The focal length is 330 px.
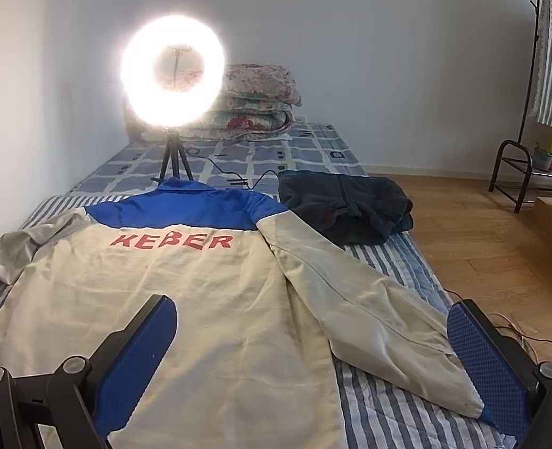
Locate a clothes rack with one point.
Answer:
(531,58)

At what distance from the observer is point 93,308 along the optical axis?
0.455 meters

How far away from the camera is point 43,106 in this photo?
746mm

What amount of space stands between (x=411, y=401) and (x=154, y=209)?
0.674 m

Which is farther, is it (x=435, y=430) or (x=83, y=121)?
(x=83, y=121)

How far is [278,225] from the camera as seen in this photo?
64.0 cm

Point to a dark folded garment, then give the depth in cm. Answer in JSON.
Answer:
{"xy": [344, 205], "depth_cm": 70.1}

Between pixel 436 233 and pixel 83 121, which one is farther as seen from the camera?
pixel 436 233

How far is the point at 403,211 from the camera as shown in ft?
2.285

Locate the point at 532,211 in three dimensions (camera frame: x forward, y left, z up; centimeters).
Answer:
(149.8, -151.5, 5.0)

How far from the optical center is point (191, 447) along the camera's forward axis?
282 mm

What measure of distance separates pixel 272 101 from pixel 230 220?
79.7 centimetres

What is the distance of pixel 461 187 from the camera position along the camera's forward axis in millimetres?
1854

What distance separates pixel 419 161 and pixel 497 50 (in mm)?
977

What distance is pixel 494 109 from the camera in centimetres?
174.5

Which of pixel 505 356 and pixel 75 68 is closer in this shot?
pixel 505 356

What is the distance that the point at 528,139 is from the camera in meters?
1.612

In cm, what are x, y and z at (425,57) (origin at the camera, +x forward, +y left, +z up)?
(163.1, -88.8, 100.2)

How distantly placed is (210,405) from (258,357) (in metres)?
0.095
